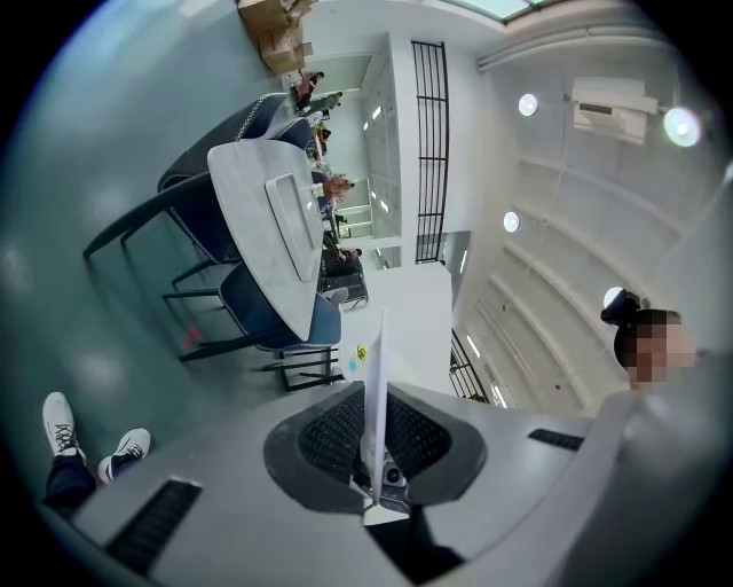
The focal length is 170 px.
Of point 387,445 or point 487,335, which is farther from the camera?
point 487,335

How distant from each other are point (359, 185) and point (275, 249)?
6445 millimetres

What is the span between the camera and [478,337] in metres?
5.774

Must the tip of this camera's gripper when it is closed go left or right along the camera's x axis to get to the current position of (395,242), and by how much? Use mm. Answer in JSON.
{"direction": "right", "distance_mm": 756}

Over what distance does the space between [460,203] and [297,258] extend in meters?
5.034

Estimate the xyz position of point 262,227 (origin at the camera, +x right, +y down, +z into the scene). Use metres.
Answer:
(-0.285, -0.182, 0.407)

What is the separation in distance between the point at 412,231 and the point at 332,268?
255.8cm

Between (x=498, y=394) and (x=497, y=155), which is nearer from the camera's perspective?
(x=497, y=155)

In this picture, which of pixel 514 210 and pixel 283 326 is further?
pixel 514 210

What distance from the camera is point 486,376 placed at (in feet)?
16.213

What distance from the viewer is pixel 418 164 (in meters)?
3.543

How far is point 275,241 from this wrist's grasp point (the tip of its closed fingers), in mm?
517

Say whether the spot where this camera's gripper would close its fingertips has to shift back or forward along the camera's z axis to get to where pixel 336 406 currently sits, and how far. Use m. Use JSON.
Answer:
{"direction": "back", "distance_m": 0.033}

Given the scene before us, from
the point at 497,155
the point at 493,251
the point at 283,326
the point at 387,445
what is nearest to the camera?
the point at 387,445

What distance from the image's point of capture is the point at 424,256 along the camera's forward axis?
17.027 feet

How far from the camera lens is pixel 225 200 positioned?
25.4 cm

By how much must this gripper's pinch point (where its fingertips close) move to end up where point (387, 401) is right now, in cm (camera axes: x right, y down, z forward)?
(0.3, 0.9, -1.8)

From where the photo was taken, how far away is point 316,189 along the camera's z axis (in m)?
1.084

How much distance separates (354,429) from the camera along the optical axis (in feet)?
0.287

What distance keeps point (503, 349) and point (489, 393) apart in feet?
5.095

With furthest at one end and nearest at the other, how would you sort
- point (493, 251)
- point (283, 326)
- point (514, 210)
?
point (493, 251)
point (514, 210)
point (283, 326)

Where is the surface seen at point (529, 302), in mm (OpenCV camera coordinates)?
(4452, 195, 3783)

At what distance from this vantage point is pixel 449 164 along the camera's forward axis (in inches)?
136.45

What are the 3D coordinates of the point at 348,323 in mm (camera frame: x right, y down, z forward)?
(-428, 614, 3637)

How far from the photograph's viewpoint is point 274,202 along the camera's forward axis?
452 millimetres

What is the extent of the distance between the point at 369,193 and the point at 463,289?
490.8 centimetres

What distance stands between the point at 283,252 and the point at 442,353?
11.217ft
